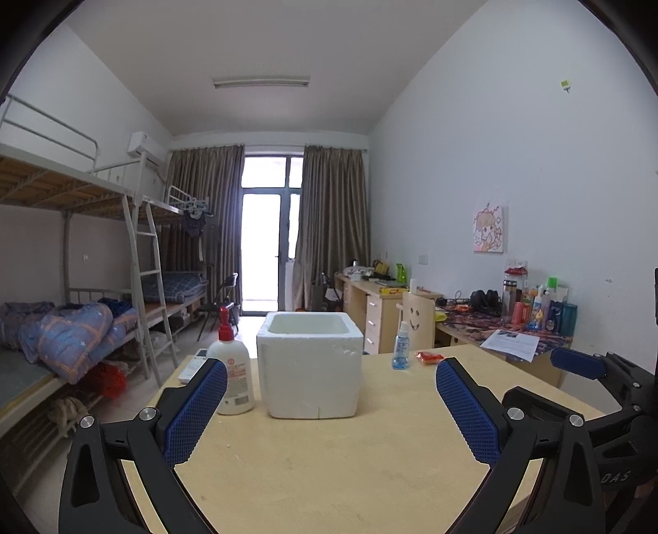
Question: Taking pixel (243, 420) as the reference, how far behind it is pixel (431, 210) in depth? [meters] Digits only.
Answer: 1.73

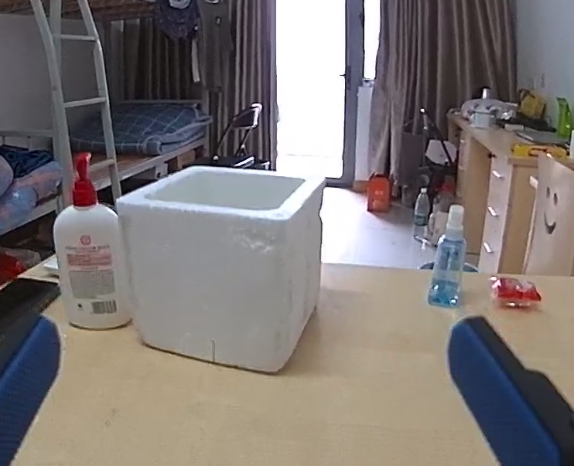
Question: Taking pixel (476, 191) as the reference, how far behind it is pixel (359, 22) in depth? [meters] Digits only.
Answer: 1.06

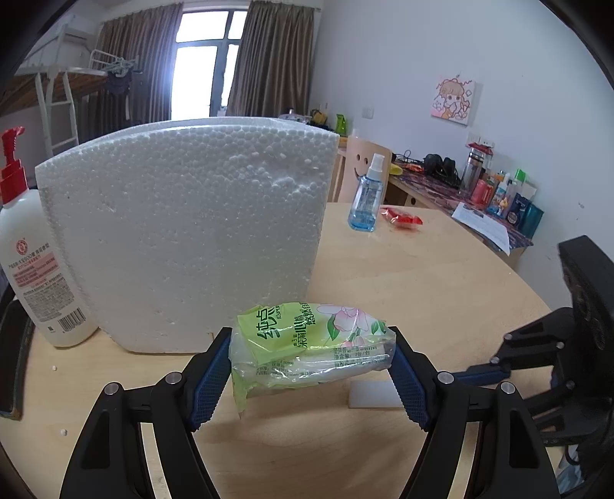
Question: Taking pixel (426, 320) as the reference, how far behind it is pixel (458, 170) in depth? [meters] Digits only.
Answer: 0.80

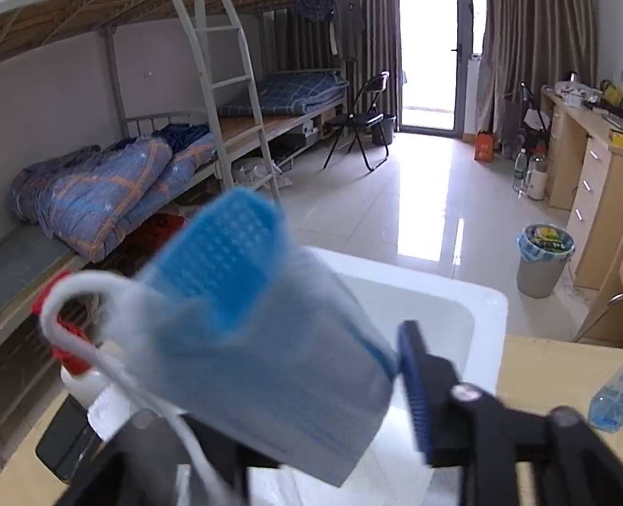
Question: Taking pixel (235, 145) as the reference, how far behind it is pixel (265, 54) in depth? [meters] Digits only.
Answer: 1.45

